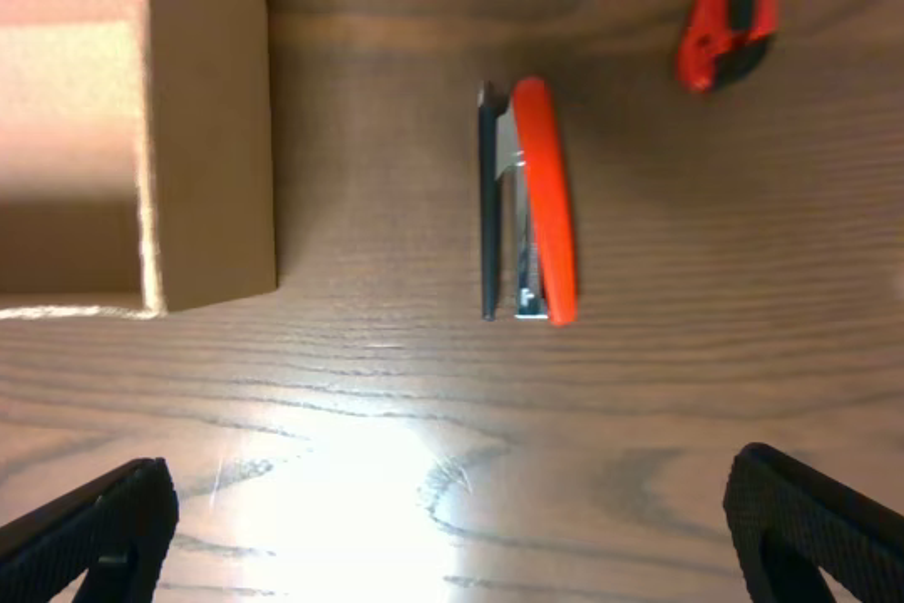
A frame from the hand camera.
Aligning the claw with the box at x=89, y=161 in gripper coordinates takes 16.7 cm left and 2.4 cm up.
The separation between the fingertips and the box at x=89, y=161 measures 25.5 cm.
